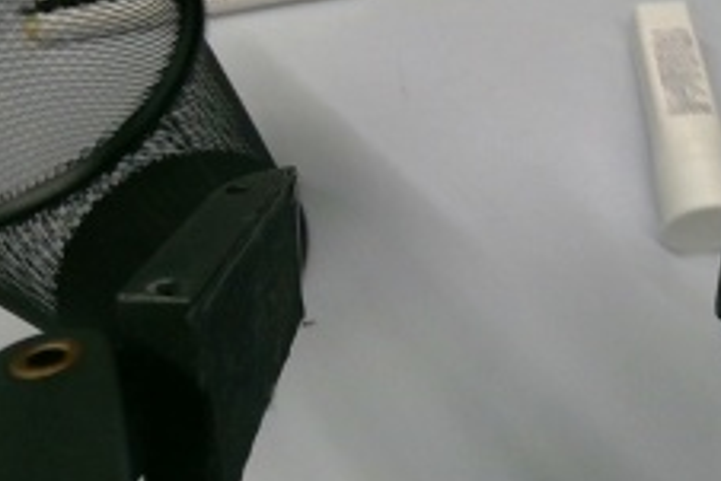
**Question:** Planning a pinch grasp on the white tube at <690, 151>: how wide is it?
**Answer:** 0.8 inches

